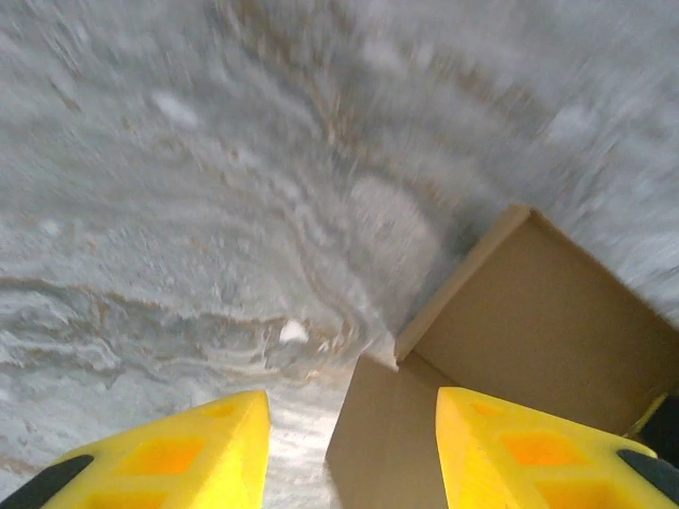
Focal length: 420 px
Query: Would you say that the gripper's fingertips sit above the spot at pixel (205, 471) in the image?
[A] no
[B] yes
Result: [B]
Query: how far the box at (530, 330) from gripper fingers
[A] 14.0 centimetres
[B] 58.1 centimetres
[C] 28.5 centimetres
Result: [C]
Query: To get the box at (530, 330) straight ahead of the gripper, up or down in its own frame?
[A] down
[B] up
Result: [A]
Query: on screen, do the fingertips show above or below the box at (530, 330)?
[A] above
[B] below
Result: [B]
